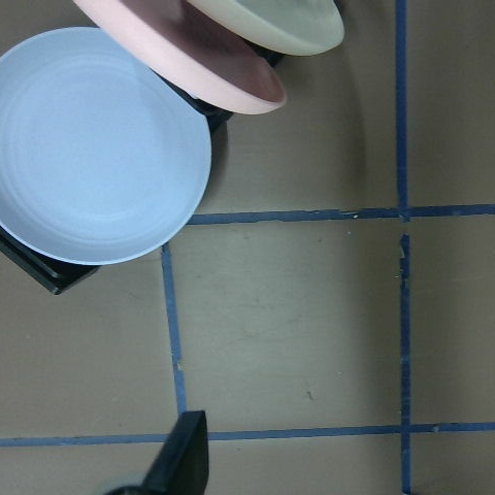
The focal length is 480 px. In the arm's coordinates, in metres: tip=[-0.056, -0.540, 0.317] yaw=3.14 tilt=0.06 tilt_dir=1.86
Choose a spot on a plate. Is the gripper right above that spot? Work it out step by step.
Plate: at (95, 154)
Where the gripper would land: (321, 252)
Gap right in the picture ≈ -0.206 m
Gap up in the picture ≈ 0.102 m
Picture right, in the arm's axes = (cos(yaw), sin(yaw)) = (cos(3.14), sin(3.14)) = (-1.000, 0.002)
Picture up, in the arm's axes = (-sin(yaw), cos(yaw)) = (-0.002, -1.000)
Move = gap right × picture right + gap up × picture up = -0.206 × (-1.000, 0.002) + 0.102 × (-0.002, -1.000) = (0.206, -0.102) m
Target = tip + move = (-0.056, -0.540) + (0.206, -0.102) = (0.150, -0.642) m
Distance to move = √(0.206² + (-0.102)²) = 0.230 m
Lined up (within 0.02 m)? 0.230 ≥ 0.02, so no
